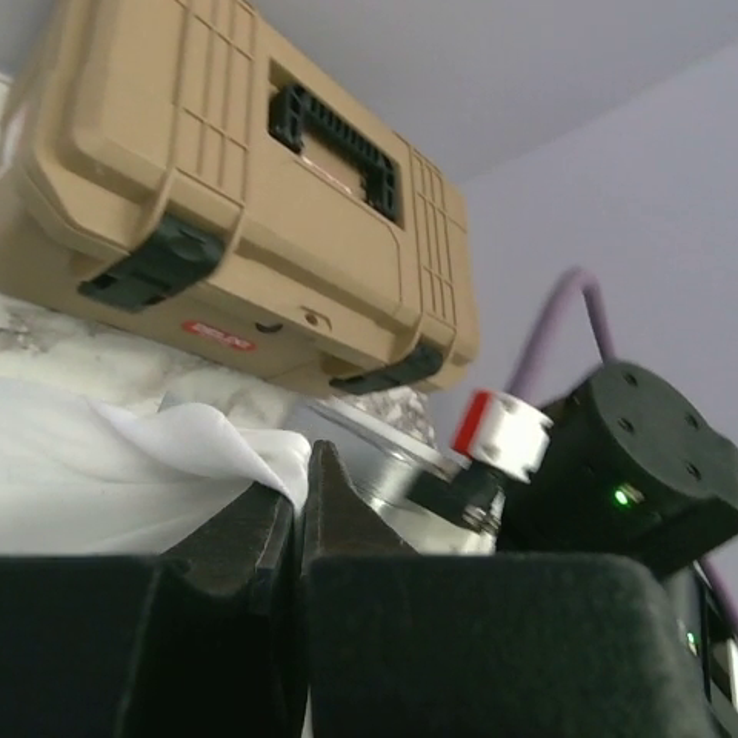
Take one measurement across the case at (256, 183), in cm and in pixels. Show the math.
Physical size ≈ 28.0 cm
Edge pixels: (199, 354), (300, 52)
Size in pixels = √((300 − 199)² + (354 − 52)²) = 318 px
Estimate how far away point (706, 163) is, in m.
0.707
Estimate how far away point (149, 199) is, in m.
0.359
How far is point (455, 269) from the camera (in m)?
0.609
